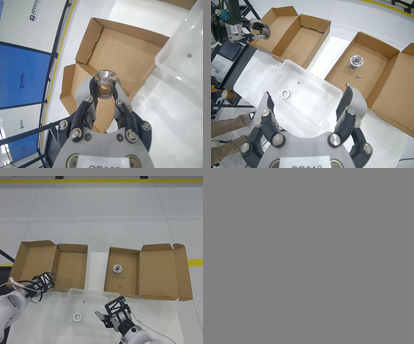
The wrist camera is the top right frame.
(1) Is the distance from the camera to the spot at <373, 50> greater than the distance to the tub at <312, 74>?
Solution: Yes
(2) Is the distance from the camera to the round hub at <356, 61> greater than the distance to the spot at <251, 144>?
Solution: Yes
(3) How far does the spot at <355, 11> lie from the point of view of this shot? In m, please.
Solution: 1.131 metres
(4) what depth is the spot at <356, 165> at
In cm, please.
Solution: 5.3 centimetres
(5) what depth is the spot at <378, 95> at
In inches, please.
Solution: 11.1 inches
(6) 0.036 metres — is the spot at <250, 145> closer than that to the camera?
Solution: No
